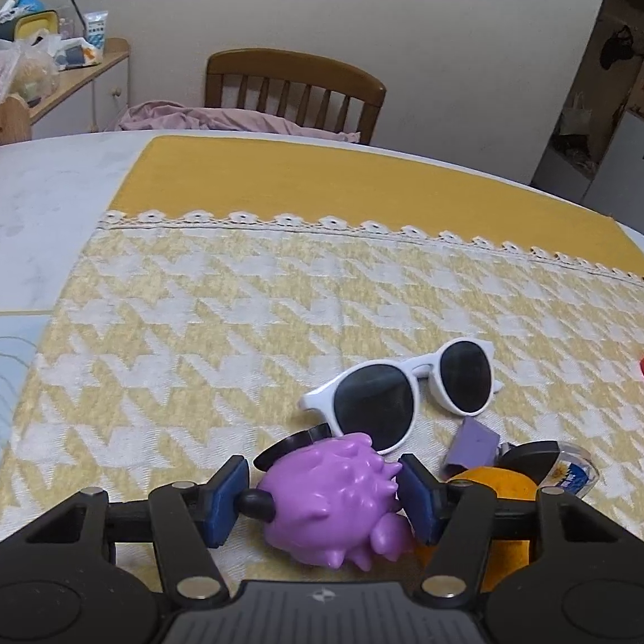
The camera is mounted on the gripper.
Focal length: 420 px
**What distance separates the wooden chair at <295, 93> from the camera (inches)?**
35.0 inches

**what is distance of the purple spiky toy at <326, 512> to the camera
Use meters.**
0.123 meters

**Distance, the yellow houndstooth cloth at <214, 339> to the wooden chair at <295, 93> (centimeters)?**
94.4 centimeters

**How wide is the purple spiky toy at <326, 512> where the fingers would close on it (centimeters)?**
4.0 centimeters

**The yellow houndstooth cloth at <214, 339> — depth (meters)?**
0.221 meters

